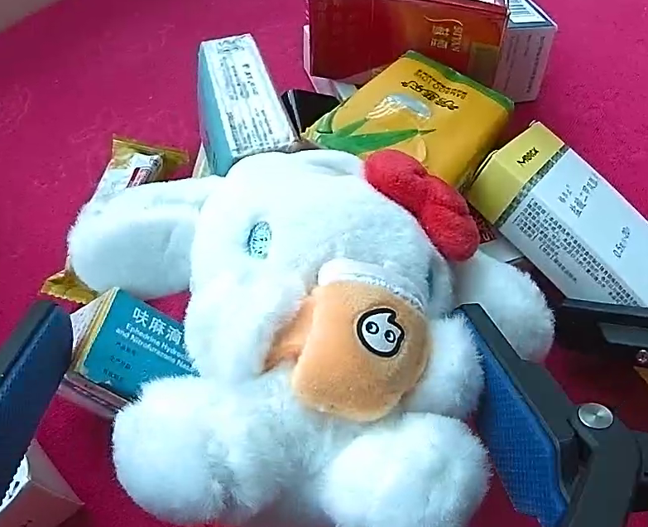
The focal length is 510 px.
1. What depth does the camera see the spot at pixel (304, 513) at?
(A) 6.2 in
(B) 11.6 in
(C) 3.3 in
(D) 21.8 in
C
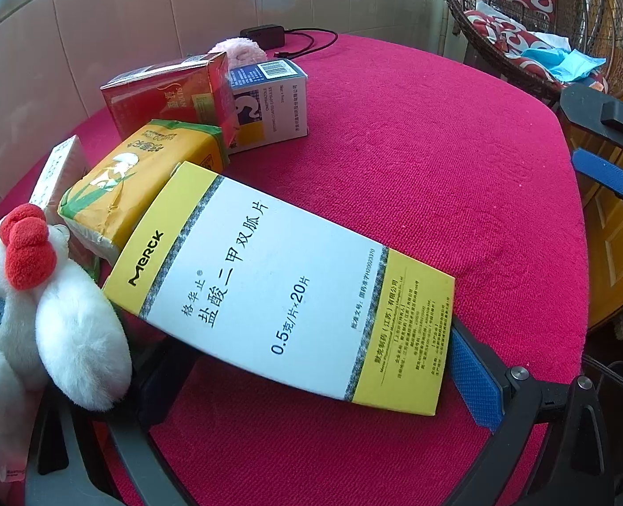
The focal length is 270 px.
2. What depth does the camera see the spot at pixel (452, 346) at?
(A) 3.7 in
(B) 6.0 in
A
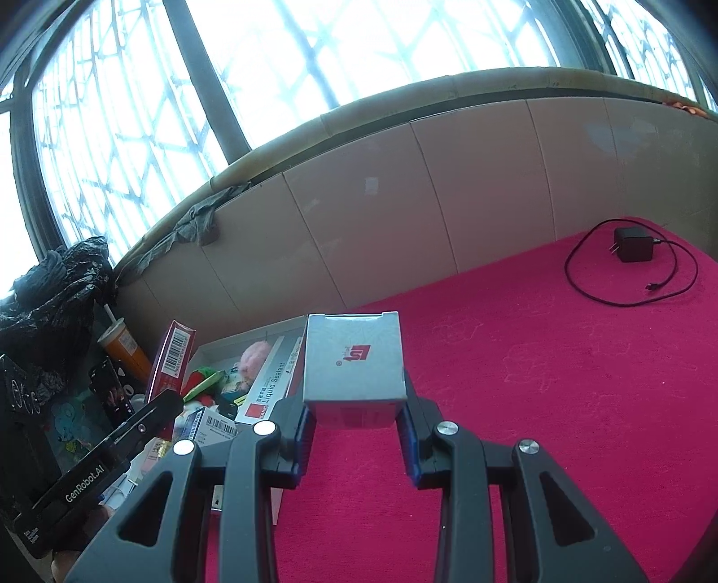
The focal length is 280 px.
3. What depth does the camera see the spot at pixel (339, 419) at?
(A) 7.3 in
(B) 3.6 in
B
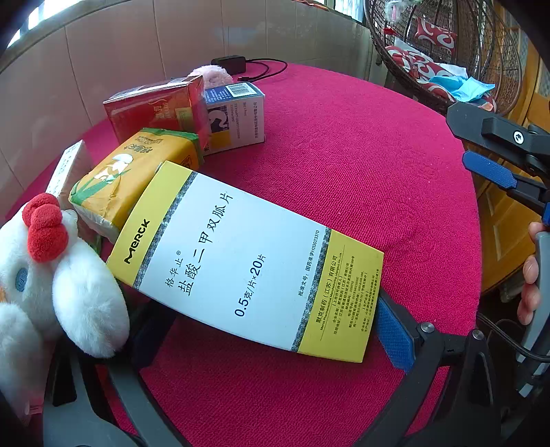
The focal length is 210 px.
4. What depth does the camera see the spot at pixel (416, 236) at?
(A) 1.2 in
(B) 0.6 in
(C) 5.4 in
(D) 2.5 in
C
